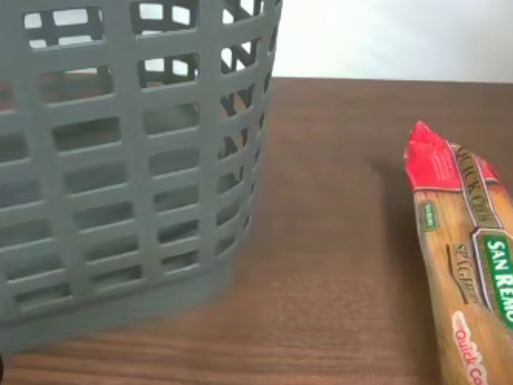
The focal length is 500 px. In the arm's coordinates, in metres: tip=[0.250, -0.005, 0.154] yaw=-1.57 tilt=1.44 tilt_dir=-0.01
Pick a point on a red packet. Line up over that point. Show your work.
Red packet: at (487, 275)
Going straight down, the gripper lands: below the image
Offset right in the image ≈ 0.127 m
Offset up in the image ≈ 0.144 m
Image right, in the arm's axes = (cos(yaw), sin(yaw)) = (cos(-1.57), sin(-1.57)) = (0.001, -1.000)
Image up, in the arm's axes = (-sin(yaw), cos(yaw)) = (1.000, 0.001)
Move = offset right × image right + offset up × image up = 0.127 × (0.001, -1.000) + 0.144 × (1.000, 0.001) = (0.144, -0.127) m
Goal = tip + move = (0.250, -0.005) + (0.144, -0.127) = (0.394, -0.132) m
Distance to move = √(0.144² + (-0.127)²) = 0.192 m
Lined up before the move (within 0.02 m)? 0.192 ≥ 0.02, so no
